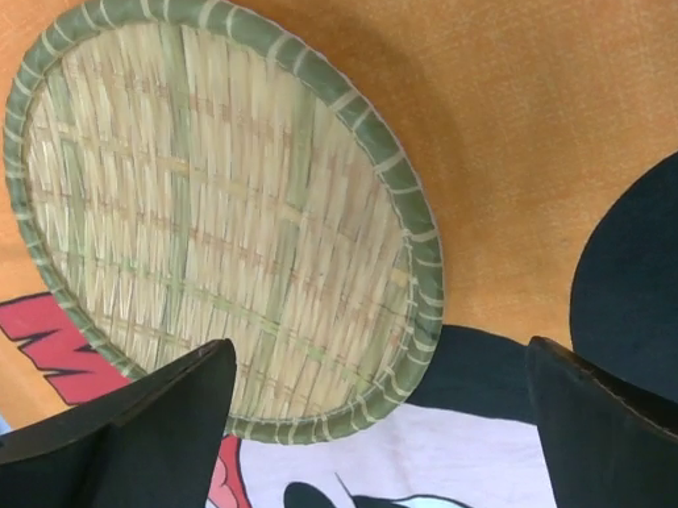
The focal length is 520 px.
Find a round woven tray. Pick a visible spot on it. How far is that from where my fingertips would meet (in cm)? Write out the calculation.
Where the fingertips would meet: at (378, 350), depth ≈ 14.9 cm
Round woven tray: at (208, 190), depth ≈ 19.0 cm
Forward = object depth - fingertip depth = 19.0 - 14.9 = 4.1 cm
Right of the fingertips ≈ -6.3 cm
Down from the fingertips ≈ -5.4 cm
Total distance = √(forward² + right² + down²) = √(4.1² + (-6.3)² + (-5.4)²) = 9.3 cm
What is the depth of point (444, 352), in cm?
20.1
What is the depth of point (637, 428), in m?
0.083
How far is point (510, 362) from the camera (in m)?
0.194
